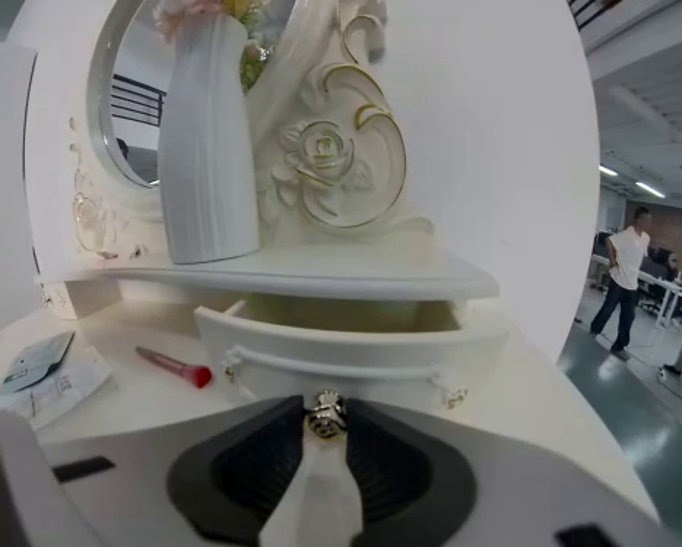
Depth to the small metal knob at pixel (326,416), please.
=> 93 mm.
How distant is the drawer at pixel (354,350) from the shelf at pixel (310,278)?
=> 48 mm.
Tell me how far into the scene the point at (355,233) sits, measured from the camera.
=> 240 mm.
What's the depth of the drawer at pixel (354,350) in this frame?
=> 101 mm.
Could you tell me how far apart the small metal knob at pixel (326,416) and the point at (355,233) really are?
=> 186 mm.
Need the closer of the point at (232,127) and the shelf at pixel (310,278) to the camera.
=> The shelf at pixel (310,278).
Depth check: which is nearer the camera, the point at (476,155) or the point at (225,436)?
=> The point at (225,436).
